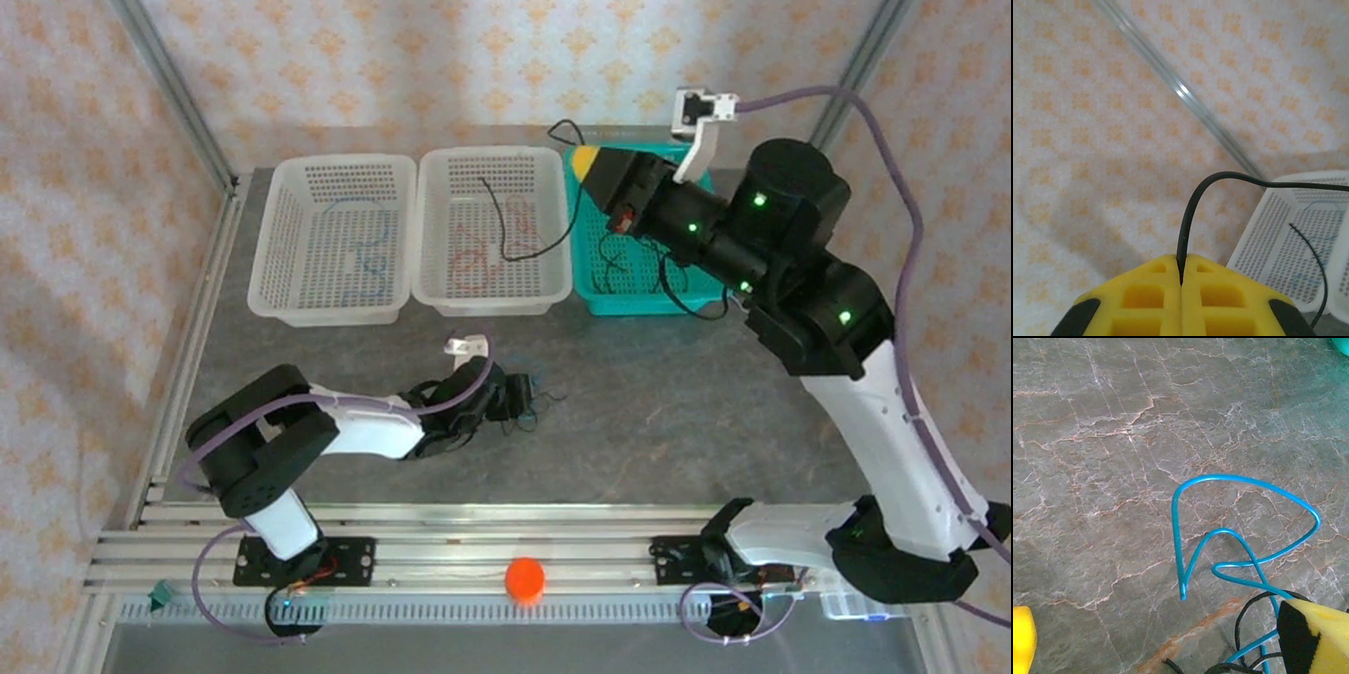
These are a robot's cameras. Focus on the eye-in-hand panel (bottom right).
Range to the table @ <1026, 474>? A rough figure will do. 4 inches from the camera.
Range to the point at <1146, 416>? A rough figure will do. 5 inches from the camera.
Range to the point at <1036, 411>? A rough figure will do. 4 inches from the camera.
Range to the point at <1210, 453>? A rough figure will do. 6 inches from the camera.
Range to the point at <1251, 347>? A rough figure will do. 7 inches from the camera.
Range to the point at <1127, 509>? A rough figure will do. 5 inches from the camera.
